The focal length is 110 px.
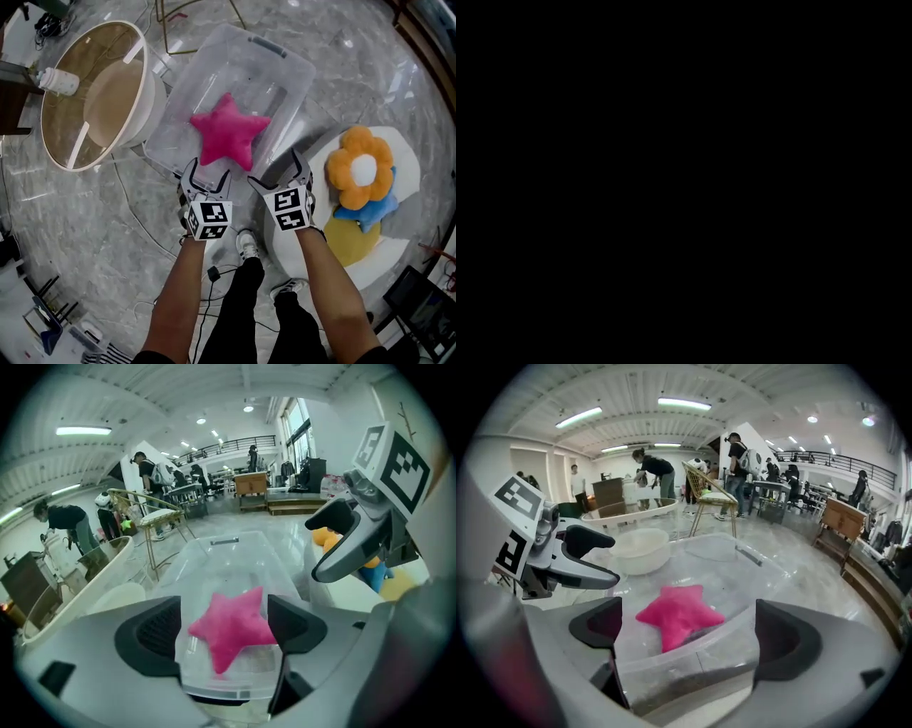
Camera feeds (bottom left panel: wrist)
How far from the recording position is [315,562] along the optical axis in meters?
0.347

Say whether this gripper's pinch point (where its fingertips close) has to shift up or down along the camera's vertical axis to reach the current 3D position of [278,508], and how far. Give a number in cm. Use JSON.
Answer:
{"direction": "up", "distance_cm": 69.3}

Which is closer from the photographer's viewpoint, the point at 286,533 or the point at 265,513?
the point at 286,533

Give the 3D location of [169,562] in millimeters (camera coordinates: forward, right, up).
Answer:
(1043, -596, -197)

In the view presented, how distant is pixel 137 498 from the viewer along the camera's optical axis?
276.1cm

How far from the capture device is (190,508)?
2.564 metres

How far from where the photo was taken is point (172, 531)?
203.1 centimetres

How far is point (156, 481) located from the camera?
1.391 m

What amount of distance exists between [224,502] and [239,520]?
984mm

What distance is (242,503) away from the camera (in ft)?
7.828

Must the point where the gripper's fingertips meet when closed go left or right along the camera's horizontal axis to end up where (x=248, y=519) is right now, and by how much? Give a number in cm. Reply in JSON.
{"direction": "right", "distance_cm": 35.5}

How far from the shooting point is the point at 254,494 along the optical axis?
225.1 centimetres

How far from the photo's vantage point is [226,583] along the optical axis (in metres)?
0.634

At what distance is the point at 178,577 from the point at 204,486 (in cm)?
324.7

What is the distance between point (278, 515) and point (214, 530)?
3.704 feet

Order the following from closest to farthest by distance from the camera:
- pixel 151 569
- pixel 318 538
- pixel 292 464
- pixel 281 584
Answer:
pixel 281 584
pixel 318 538
pixel 151 569
pixel 292 464

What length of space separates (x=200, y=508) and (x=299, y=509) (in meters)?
2.149

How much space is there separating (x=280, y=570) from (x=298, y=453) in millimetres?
6419

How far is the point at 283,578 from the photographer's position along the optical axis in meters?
0.313

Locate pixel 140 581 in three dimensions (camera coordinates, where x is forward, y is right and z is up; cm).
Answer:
(81.5, -80.0, -36.0)

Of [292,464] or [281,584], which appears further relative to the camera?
[292,464]

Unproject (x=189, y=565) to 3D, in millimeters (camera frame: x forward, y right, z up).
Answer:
(567, -204, -123)

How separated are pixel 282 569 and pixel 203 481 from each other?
3.390 meters

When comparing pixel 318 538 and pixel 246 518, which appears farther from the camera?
pixel 246 518

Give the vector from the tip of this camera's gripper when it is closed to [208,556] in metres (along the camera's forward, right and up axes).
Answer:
(0.552, -0.120, -0.033)

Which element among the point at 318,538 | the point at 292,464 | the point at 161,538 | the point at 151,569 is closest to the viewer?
the point at 318,538

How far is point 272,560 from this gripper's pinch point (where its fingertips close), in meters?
0.340
